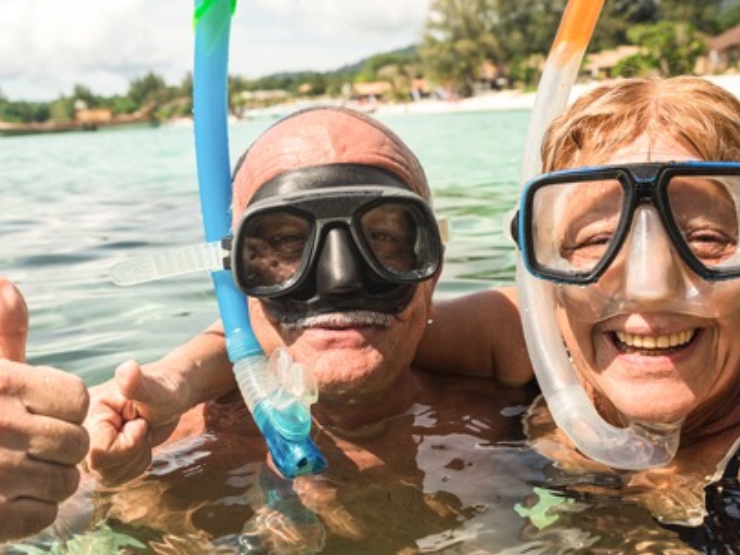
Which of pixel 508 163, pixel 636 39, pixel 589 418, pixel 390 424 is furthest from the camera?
pixel 636 39

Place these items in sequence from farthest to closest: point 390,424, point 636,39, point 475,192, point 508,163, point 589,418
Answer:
1. point 636,39
2. point 508,163
3. point 475,192
4. point 390,424
5. point 589,418

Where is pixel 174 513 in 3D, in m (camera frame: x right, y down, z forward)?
(-0.50, 0.61, 2.36)

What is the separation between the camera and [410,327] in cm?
232

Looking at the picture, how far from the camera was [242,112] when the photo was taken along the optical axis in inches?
2418

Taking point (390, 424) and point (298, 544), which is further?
point (390, 424)

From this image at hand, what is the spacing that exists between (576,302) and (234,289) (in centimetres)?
85

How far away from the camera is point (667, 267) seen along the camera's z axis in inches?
71.7

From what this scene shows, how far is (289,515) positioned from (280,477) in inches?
7.2

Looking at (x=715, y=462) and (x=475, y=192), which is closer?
(x=715, y=462)

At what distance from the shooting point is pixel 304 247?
223 cm

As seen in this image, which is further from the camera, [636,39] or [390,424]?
[636,39]

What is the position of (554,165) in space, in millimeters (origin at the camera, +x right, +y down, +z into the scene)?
(446, -272, 2158)

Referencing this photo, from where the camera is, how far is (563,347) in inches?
85.4

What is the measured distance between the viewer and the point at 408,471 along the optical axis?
2.45 meters

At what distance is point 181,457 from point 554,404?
3.70 feet

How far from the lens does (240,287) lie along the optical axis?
7.38ft

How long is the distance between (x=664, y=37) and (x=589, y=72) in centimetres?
913

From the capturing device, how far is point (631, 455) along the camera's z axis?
82.4 inches

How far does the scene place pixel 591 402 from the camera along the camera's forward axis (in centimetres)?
215

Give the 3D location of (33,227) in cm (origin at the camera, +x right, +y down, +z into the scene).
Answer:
(-351, -53, 961)

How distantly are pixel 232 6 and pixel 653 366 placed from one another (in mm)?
1346

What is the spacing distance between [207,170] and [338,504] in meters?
0.91
